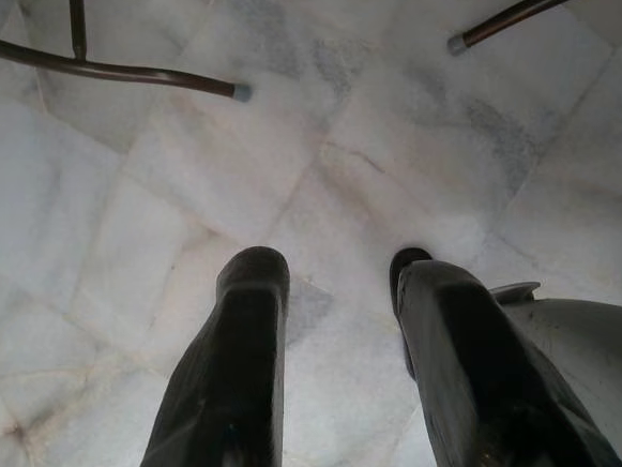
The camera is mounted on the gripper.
Looking through the camera, the floor @ <119, 184> is about 26.9 inches away.
The photo places the point at <535, 68> at a depth of 23.8 inches.
The estimated depth of the point at <350, 316> from the camera is 25.1 inches.
The point at <41, 164> appears at a camera distance of 27.8 inches.
The point at <21, 423> has a depth from the camera of 28.0 inches.
Seen from the camera, the point at <245, 120> lies at a depth of 25.8 inches.
The estimated depth of the point at <74, 312> from the camera is 27.4 inches.
The point at <345, 139> has a depth from the camera of 25.1 inches.
